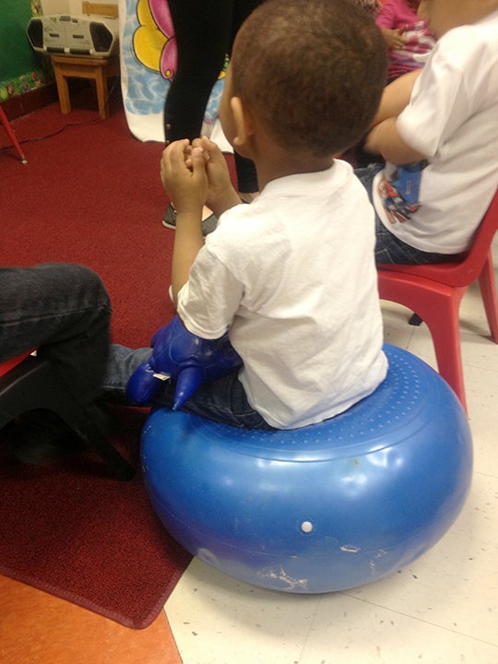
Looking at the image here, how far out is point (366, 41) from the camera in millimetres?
557

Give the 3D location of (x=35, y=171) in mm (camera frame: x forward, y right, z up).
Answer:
(2146, -840, 633)

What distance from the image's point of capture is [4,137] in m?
2.38

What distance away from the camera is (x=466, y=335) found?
1443 millimetres

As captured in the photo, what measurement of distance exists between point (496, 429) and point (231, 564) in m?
0.68

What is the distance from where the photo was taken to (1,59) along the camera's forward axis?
2.51 metres

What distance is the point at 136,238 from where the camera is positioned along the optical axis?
1740mm

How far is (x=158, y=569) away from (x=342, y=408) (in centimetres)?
40

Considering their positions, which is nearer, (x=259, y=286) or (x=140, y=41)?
(x=259, y=286)

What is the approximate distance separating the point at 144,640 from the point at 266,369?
44 centimetres

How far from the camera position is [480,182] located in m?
0.98

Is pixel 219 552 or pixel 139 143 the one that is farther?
pixel 139 143

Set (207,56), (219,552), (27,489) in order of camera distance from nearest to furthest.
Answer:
(219,552), (27,489), (207,56)

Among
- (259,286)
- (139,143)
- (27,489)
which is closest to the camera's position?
(259,286)

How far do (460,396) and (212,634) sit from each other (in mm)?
672

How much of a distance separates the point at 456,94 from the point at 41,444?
0.94 m

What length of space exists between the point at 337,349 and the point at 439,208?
0.46 metres

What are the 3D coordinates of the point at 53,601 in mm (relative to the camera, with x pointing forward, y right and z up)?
(830, -297, -410)

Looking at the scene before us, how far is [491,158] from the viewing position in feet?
3.13

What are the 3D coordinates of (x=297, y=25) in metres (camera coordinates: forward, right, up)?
(0.55, 0.05, 0.31)

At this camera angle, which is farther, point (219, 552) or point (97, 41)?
point (97, 41)

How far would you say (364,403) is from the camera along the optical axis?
807mm

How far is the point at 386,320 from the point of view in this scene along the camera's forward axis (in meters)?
1.47
